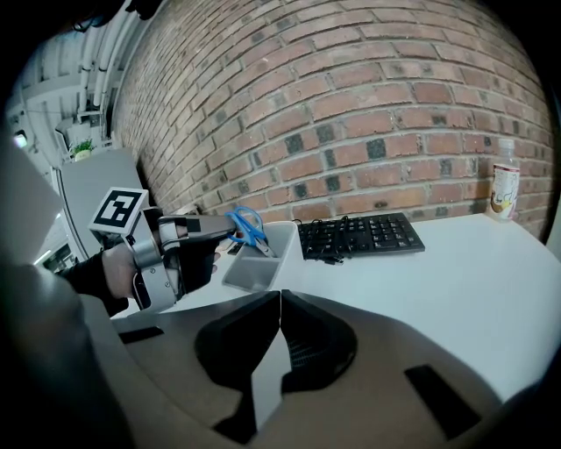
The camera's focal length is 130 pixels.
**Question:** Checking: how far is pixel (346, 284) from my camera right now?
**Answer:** 0.176 m

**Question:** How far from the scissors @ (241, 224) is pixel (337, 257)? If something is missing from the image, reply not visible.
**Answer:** 0.174 m

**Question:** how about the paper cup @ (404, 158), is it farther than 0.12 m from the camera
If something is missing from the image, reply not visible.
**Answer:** not visible

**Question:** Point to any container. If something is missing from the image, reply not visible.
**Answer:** (254, 271)

